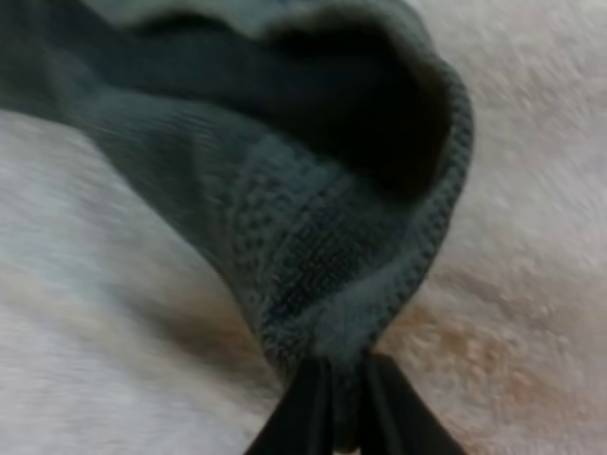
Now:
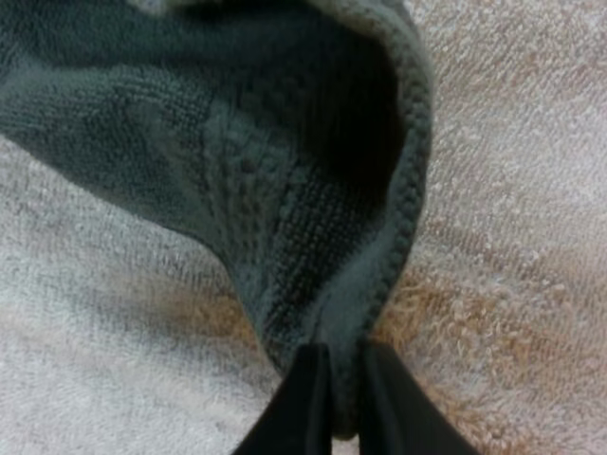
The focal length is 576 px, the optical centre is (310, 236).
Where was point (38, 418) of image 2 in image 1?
[84, 411]
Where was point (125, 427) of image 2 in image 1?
[163, 426]
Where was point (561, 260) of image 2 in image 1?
[565, 314]
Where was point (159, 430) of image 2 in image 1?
[193, 432]
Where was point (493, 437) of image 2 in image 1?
out of view
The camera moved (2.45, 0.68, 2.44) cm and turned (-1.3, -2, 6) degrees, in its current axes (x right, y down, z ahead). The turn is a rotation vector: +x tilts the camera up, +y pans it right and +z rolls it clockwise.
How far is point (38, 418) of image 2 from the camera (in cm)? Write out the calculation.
In image 1: (84, 411)
Lens distortion: small
Corrected for the turn = (84, 411) rotated by (1.3, 2, -6) degrees = (127, 416)
Shift in x = 127 - 38 = 89 px
Pixels from centre = 127 - 310 = -183 px
Depth = (focal length * move right - pixels from centre * move ahead) / shift = (576 * 2.45 - (-183) * 2.44) / 89 = (1411.2 - (-446.52)) / 89 = 1857.72 / 89 = 20.9 cm
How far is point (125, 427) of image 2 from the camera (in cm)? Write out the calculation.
In image 1: (163, 426)
Lens distortion: small
Corrected for the turn = (163, 426) rotated by (1.3, 2, -6) degrees = (205, 423)
Shift in x = 205 - 125 = 80 px
Pixels from centre = 205 - 310 = -105 px
Depth = (focal length * move right - pixels from centre * move ahead) / shift = (576 * 2.45 - (-105) * 2.44) / 80 = (1411.2 - (-256.2)) / 80 = 1667.4 / 80 = 20.8 cm
